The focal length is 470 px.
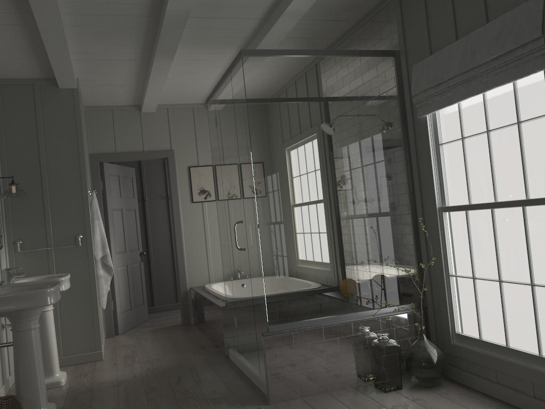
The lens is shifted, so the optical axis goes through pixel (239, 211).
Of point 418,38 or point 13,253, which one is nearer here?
point 418,38

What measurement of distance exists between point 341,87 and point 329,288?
1428 mm

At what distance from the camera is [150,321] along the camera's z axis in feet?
20.8

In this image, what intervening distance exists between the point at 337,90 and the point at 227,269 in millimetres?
1760

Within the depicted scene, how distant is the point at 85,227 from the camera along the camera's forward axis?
182 inches

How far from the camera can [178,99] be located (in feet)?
18.8

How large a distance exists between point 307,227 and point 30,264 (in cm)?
278

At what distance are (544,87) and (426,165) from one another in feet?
3.09

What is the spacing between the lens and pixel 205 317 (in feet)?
16.6

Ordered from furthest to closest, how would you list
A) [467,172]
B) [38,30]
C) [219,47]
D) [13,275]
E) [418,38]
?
[219,47], [13,275], [38,30], [418,38], [467,172]

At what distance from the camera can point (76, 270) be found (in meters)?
4.58

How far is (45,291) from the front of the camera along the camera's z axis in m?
3.02

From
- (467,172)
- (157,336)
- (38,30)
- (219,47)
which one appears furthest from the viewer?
(157,336)

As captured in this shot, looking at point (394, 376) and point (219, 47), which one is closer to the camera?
point (394, 376)

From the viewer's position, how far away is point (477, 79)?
271cm

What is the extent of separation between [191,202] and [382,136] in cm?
304

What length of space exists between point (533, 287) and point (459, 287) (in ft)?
1.87

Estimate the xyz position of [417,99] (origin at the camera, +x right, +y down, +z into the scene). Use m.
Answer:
(1.22, -0.77, 3.21)

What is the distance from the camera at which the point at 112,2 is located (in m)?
3.21

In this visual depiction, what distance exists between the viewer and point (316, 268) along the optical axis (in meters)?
3.24

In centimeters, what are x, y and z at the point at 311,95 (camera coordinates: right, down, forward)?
(50, -81, 329)

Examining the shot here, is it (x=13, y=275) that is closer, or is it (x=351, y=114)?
(x=351, y=114)

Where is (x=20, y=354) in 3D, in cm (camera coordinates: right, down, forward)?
(-145, 95, 312)
